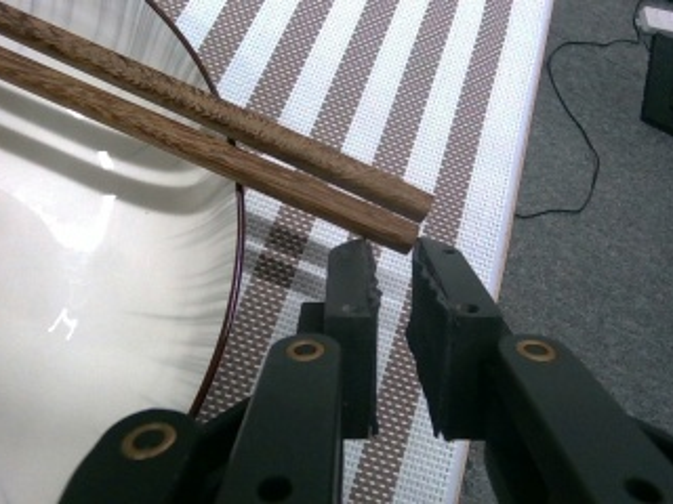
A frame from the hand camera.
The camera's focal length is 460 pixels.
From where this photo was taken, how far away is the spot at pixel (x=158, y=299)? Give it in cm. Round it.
11 cm.
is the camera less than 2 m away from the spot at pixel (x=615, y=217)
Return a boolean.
True
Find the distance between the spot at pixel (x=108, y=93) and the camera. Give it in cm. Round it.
9 cm.
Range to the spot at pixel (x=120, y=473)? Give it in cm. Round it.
5 cm.
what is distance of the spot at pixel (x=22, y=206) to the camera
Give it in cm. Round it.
12 cm.
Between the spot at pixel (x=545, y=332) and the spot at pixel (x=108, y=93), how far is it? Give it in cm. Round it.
90 cm.
